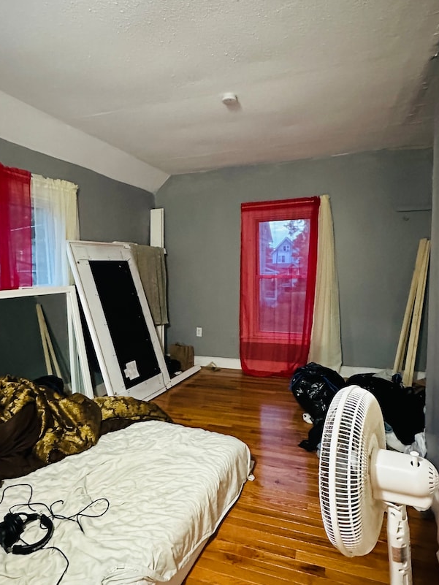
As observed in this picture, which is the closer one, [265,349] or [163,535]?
[163,535]

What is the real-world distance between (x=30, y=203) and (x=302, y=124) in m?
2.20

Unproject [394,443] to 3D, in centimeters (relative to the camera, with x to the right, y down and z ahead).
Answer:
(115, 99, 237)

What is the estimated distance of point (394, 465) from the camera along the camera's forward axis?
34.5 inches

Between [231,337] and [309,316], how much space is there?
0.98 m

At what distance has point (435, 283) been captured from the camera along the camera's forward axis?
6.23 feet

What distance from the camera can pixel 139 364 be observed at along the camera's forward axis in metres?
3.41

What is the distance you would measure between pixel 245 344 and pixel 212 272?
94cm

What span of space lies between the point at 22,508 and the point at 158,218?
3.43 m

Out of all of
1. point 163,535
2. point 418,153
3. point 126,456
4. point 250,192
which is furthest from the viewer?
point 250,192

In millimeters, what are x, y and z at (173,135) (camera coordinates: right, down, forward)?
(-389, -1328, 3124)

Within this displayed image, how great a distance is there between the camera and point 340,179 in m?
3.76

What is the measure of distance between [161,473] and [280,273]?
2.64 meters

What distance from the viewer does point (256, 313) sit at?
13.4 ft

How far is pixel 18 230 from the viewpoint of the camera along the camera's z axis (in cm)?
274

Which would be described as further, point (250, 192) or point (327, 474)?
point (250, 192)

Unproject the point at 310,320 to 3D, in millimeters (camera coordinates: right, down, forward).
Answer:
(955, 302, 3843)

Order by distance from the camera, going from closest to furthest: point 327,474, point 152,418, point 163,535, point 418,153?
point 327,474, point 163,535, point 152,418, point 418,153

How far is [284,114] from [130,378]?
2500mm

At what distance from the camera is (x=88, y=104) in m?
2.53

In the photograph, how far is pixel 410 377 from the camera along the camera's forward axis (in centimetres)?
339

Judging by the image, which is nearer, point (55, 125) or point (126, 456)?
point (126, 456)

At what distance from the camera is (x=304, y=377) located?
10.7ft
